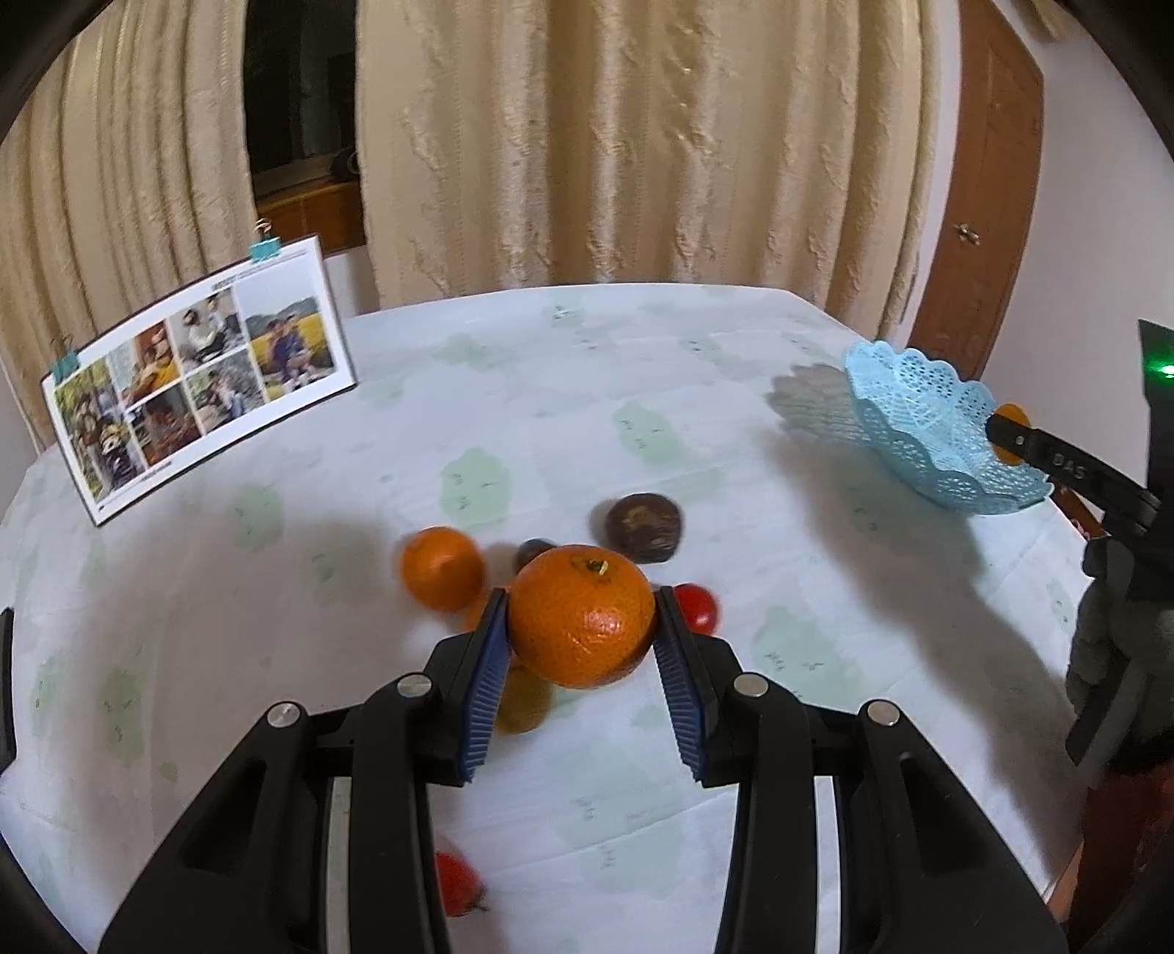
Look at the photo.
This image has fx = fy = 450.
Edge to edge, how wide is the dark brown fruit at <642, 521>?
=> 38mm
